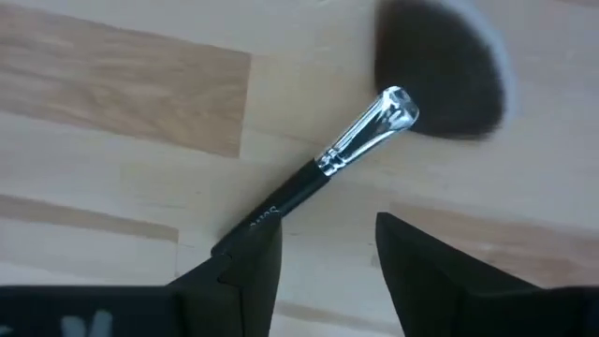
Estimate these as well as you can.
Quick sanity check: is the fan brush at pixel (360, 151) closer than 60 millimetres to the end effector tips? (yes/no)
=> yes
